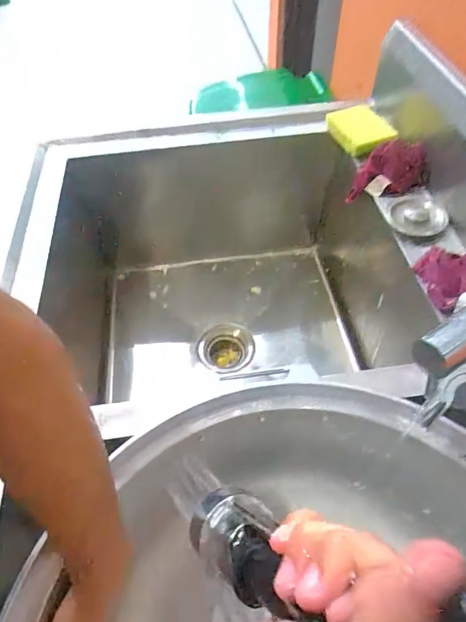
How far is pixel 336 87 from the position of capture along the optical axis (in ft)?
4.330

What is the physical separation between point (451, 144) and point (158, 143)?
21.77 inches

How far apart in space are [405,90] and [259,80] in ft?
1.553

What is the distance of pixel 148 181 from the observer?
836 millimetres

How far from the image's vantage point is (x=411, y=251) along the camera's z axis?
0.600 m

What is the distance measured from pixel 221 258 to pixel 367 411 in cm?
66.1

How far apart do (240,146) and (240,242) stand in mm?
248

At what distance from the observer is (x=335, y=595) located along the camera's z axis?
0.476 feet

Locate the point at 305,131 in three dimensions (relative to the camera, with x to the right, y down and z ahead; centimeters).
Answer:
(13.9, -34.2, 81.4)

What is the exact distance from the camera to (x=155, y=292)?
3.173ft

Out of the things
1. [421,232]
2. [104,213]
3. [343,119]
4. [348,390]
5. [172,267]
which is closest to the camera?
[348,390]

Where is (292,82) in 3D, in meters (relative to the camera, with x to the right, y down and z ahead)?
(0.160, -0.614, 1.147)

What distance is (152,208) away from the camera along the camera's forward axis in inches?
35.40

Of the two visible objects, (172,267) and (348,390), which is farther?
(172,267)

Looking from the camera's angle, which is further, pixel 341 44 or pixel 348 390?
pixel 341 44

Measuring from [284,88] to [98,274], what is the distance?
2.338 feet

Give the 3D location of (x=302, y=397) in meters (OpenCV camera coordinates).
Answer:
(0.069, 0.086, 0.425)

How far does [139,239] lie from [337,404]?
671 millimetres

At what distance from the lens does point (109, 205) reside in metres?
0.851

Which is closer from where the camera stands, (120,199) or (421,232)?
(421,232)

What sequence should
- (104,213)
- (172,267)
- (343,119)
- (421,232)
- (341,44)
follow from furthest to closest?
1. (341,44)
2. (172,267)
3. (104,213)
4. (343,119)
5. (421,232)

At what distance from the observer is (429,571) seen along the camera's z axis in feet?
0.395

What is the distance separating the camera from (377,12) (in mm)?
1034
